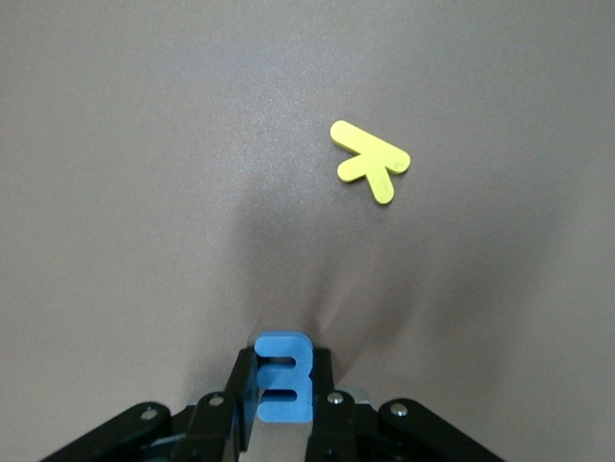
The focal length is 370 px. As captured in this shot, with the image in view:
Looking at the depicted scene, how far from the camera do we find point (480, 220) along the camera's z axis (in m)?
0.15

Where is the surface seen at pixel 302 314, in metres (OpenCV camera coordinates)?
(-0.003, 0.034, 0.154)

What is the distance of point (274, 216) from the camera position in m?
0.15

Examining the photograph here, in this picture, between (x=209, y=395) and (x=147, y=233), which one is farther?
(x=147, y=233)

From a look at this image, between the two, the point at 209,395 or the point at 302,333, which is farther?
the point at 302,333

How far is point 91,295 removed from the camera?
0.519 feet

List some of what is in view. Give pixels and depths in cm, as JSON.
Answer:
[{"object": "blue letter", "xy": [283, 376], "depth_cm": 15.0}]

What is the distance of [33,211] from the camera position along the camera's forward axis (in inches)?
6.20

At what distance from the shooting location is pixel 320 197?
0.15 metres

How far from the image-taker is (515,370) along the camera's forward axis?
0.15 m

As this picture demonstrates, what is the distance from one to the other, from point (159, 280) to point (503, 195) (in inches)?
5.71

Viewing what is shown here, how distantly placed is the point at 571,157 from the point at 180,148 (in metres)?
0.16

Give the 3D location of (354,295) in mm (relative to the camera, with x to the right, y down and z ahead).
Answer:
(18, 26, 153)

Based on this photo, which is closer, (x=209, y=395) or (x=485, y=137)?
(x=209, y=395)

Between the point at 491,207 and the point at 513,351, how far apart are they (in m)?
0.06

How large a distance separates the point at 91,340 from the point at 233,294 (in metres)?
0.07

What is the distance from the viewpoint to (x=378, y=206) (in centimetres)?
15.0

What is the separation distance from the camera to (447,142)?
147mm
